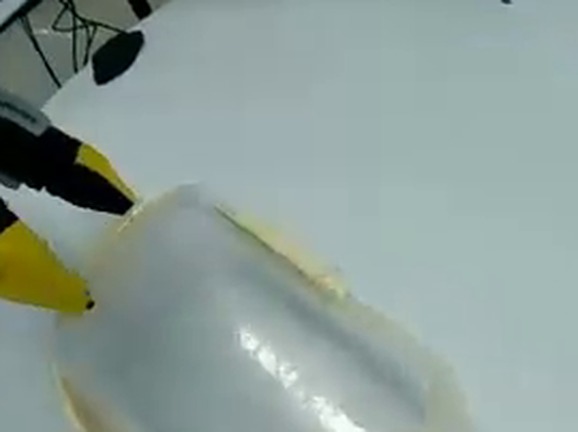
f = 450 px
Estimate how far from the lens the spot at pixel 446,35 is. In cm, please. A rough figure will do. Use a full sentence.
The distance between the camera and the spot at pixel 446,35 comes out to 36cm.
the depth at the spot at pixel 9,45, in cm? A rough figure will do. Use a full sentence.
The camera sees the spot at pixel 9,45 at a depth of 361cm.
need distance the spot at pixel 465,197 to the spot at pixel 375,112
In cm, please. A rough figure will do. Use a full sentence.
Between the spot at pixel 465,197 and the spot at pixel 375,112, the distance is 10cm.
Pick the nearer of the spot at pixel 375,112 and the spot at pixel 335,24. Use a full sentence.
Of the two, the spot at pixel 375,112 and the spot at pixel 335,24, the one nearest the camera is the spot at pixel 375,112.
Measure the spot at pixel 249,170 to the spot at pixel 446,35, straight line. In cm, please. A rough figure will do. Use a full sentence.
The 3D distance between the spot at pixel 249,170 and the spot at pixel 446,35 comes to 21cm.
The spot at pixel 249,170 is less than 10cm from camera, true? True or false?
False
